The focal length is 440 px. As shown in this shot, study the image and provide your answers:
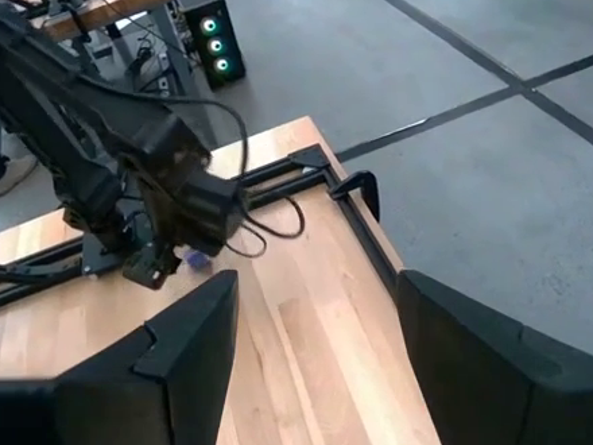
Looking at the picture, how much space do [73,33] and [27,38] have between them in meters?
1.396

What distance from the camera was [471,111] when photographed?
2.082 m

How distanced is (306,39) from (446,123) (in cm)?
123.3

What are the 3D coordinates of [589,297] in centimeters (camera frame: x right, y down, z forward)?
(92.5, 23.6, 140.5)

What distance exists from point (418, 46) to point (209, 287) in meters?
2.742

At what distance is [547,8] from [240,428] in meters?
2.908

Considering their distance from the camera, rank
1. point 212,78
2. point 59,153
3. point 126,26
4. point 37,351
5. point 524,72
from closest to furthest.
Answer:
point 59,153
point 37,351
point 524,72
point 212,78
point 126,26

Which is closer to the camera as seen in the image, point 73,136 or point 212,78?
point 73,136

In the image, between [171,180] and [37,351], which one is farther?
[37,351]

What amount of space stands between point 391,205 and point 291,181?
1.124 metres

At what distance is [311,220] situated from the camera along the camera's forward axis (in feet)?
2.300

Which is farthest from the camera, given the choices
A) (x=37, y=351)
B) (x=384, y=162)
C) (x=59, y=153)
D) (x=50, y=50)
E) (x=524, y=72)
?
(x=524, y=72)

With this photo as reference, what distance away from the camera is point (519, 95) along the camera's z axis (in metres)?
2.092

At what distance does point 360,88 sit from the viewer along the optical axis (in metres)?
2.365

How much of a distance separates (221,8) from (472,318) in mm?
2586

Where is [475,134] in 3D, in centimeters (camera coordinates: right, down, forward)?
(80.0, -39.7, 197.6)

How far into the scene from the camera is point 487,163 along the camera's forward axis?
1848mm

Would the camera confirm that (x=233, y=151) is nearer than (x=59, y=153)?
No

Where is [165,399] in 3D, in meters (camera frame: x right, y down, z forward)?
(-0.018, 0.024, 0.059)

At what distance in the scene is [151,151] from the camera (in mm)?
431

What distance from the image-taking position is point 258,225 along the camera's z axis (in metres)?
0.701

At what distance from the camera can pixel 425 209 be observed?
1.750m

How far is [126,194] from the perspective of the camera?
2.529ft
